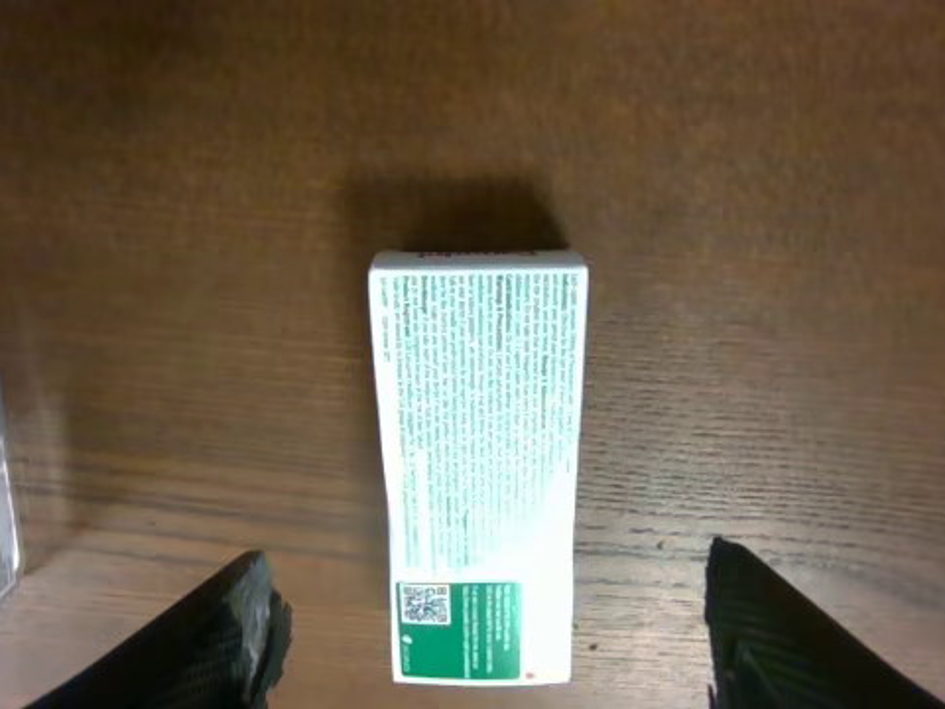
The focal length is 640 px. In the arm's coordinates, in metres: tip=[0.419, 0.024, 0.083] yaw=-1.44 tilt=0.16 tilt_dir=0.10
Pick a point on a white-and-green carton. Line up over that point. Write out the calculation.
White-and-green carton: at (477, 314)
Spot straight below the gripper: (464, 422)
Error right in the image ≈ 0.003 m
Error up in the image ≈ 0.027 m
Image right, in the arm's axes = (cos(yaw), sin(yaw)) = (cos(-1.44), sin(-1.44)) = (0.130, -0.991)
Image up, in the arm's axes = (-sin(yaw), cos(yaw)) = (0.991, 0.130)
Move = error right × image right + error up × image up = 0.003 × (0.130, -0.991) + 0.027 × (0.991, 0.130) = (0.027, 0.001) m
Target = tip + move = (0.419, 0.024) + (0.027, 0.001) = (0.446, 0.025) m
Length of the move = √(0.027² + 0.001²) = 0.027 m
Lined up before the move (within 0.02 m)? 0.027 ≥ 0.02, so no
